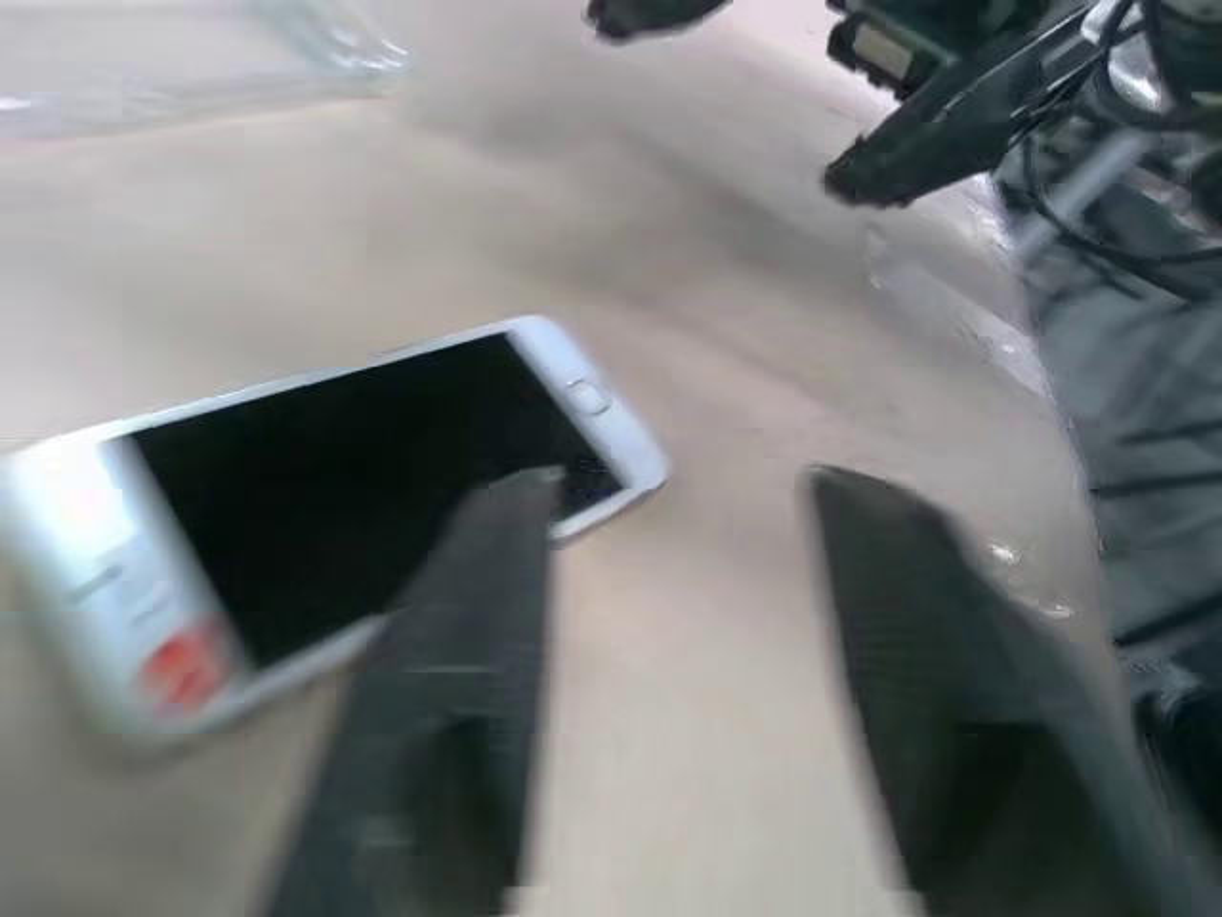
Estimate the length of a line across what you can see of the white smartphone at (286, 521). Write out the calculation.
Physical size ≈ 12.0 cm
Edge pixels: (42, 619), (613, 390)
Size in pixels = √((613 − 42)² + (619 − 390)²) = 615 px
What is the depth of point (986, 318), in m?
0.30
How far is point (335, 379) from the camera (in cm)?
15.4
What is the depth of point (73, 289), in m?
0.14
